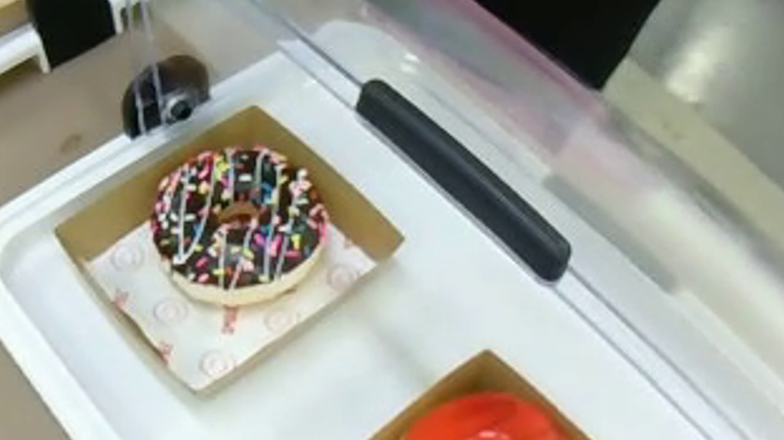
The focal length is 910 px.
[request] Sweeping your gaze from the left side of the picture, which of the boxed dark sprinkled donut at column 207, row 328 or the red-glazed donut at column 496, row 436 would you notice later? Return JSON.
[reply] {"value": "the red-glazed donut"}
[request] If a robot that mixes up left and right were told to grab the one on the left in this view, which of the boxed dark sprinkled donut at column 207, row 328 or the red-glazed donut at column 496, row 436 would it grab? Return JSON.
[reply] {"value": "the red-glazed donut"}
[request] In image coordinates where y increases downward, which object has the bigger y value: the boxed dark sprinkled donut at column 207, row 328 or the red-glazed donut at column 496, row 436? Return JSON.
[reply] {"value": "the red-glazed donut"}
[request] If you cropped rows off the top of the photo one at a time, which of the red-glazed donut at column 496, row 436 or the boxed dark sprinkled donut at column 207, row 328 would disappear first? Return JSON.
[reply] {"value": "the boxed dark sprinkled donut"}
